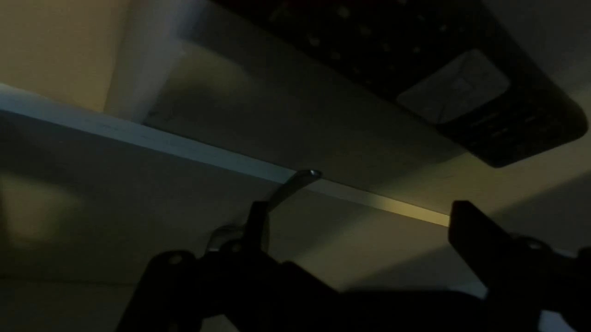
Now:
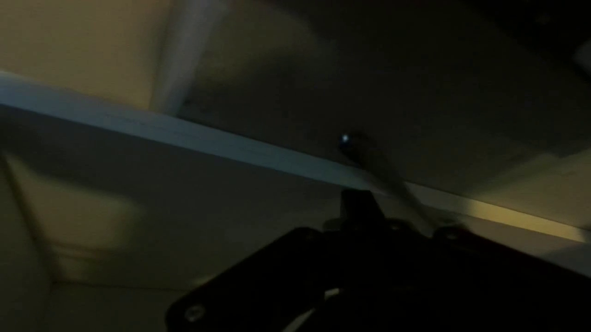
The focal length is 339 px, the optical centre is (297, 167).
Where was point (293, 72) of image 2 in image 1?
[232, 96]
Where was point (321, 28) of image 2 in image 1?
[250, 70]
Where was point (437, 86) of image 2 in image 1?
[333, 110]
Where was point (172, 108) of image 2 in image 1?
[137, 117]
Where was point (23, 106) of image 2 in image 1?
[20, 112]
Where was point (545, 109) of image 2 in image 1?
[409, 128]
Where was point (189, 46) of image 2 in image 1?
[156, 75]
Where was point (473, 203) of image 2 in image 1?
[376, 197]
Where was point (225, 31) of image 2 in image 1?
[183, 68]
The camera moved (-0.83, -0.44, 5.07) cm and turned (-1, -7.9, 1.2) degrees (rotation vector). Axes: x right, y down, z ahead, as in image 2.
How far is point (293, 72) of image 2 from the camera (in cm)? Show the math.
Match in image 1: (232, 96)
Lens distortion: small
With the camera's turn undone = (232, 96) rotated by (1, 7.9, -1.2) degrees = (278, 92)
Parallax in y = 92 − 72 = 20 px
Pixels from centre = 92 − 167 = -75 px
Depth = (focal length × move down − pixels from centre × move ahead) / parallax = (339 × (-0.44) − (-75) × 5.07) / 20 = (-149.16 − (-380.25)) / 20 = 231.09 / 20 = 11.6 cm
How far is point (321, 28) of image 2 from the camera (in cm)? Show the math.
Match in image 1: (250, 70)
Lens distortion: small
With the camera's turn undone = (250, 70) rotated by (1, 7.9, -1.2) degrees = (295, 65)
Parallax in y = 65 − 28 = 37 px
Pixels from centre = 65 − 167 = -102 px
Depth = (focal length × move down − pixels from centre × move ahead) / parallax = (339 × (-0.44) − (-102) × 5.07) / 37 = (-149.16 − (-517.14)) / 37 = 367.98 / 37 = 9.9 cm
